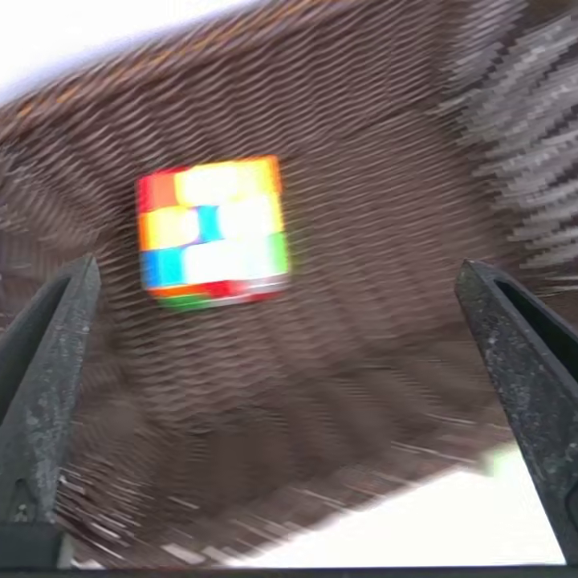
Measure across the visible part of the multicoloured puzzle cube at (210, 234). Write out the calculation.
Real size ≈ 6.8 cm
Opposite edges: (140, 242), (283, 226)
Size in pixels = √((283 - 140)² + (242 - 226)²) = 144 px
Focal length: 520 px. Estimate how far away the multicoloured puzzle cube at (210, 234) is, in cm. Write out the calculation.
Depth = focal length · real size / size in pixels = 520 · 6.8 / 144 = 24.6 cm
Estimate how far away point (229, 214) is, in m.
0.240
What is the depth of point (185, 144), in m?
0.265
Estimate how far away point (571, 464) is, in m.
0.080
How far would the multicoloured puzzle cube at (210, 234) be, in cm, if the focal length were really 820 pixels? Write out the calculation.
Depth = focal length · real size / size in pixels = 820 · 6.8 / 144 = 38.7 cm
